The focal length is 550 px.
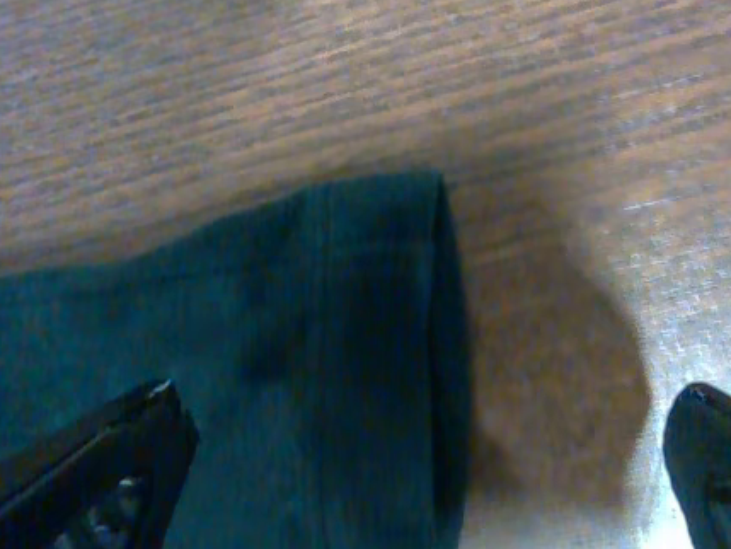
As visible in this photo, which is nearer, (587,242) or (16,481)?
(16,481)

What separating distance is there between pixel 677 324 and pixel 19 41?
0.15m

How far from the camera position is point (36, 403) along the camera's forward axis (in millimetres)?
128

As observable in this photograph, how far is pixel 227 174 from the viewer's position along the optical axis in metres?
0.12

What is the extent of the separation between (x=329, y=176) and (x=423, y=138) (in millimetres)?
21

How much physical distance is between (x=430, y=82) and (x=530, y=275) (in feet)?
0.14

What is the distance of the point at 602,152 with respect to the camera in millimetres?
102

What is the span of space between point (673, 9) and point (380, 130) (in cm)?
6.2

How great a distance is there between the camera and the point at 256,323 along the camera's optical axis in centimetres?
11.6

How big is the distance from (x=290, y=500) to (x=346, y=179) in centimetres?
6.5

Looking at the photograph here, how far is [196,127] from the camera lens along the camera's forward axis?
0.12 metres

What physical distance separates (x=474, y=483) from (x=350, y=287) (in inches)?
1.81

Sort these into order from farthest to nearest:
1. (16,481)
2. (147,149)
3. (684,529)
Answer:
(147,149), (684,529), (16,481)

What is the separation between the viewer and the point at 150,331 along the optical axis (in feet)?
0.40

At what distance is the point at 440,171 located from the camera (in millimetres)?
109

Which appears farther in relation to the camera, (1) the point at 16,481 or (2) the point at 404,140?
(2) the point at 404,140

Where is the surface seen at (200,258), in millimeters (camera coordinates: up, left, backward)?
(3, 34, -119)

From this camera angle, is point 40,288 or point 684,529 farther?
point 40,288

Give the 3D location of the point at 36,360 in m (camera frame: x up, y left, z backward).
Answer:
(-0.018, 0.070, -0.127)

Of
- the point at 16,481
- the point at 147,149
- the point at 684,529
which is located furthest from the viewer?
the point at 147,149

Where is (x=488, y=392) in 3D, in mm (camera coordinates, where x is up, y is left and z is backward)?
(-23, -24, -108)

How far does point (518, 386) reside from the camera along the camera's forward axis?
106mm

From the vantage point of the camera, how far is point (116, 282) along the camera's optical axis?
123 mm
